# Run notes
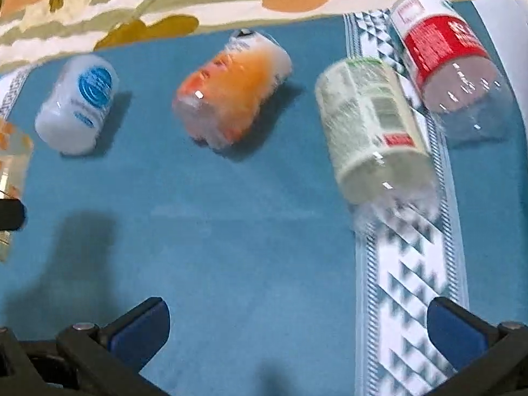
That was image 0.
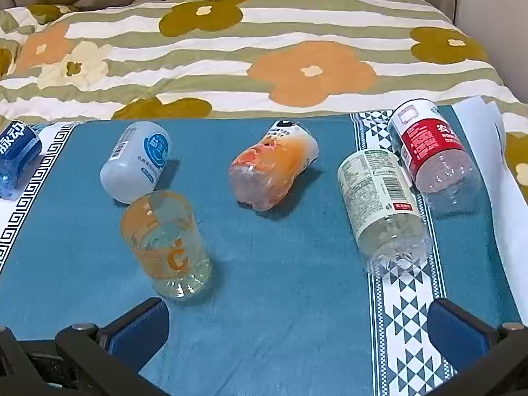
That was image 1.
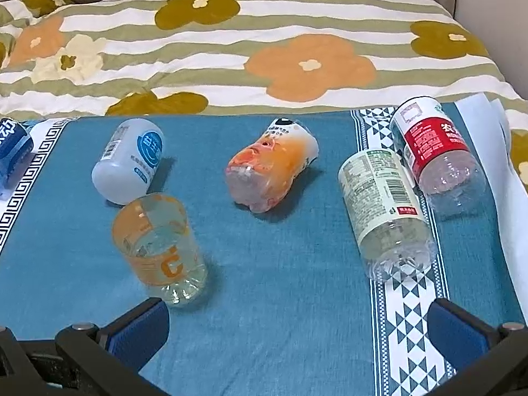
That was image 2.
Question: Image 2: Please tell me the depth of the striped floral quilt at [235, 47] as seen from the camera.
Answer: The camera depth at the striped floral quilt at [235, 47] is 36.5 inches.

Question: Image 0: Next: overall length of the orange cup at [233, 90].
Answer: From one end to the other, the orange cup at [233, 90] is roughly 3.7 inches.

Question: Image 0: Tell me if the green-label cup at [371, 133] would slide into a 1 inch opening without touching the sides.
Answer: Nope

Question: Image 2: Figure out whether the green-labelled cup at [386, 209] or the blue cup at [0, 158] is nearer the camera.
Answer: Comparing how far the blue cup at [0, 158] and the green-labelled cup at [386, 209] are from the camera, the nearer is the green-labelled cup.

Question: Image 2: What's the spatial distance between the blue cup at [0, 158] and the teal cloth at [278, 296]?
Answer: The distance of the blue cup at [0, 158] from the teal cloth at [278, 296] is about 14.3 inches.

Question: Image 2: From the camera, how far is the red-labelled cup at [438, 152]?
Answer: Along the camera's viewing axis, the red-labelled cup at [438, 152] is 14.1 inches out.

